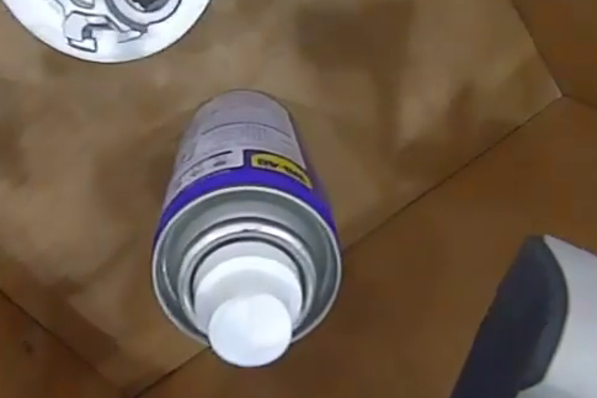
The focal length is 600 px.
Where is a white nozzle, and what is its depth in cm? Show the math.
Location: (249, 286)
Edge pixels: (248, 240), (248, 366)
Apparent size = 366 - 240 = 126 px
Real size ≈ 2.5 cm
Distance from the camera = focal length × real size / apparent size = 600 × 2.5 / 126 = 11.9 cm
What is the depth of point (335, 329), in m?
0.212
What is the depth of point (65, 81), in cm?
21.0
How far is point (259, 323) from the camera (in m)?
0.117
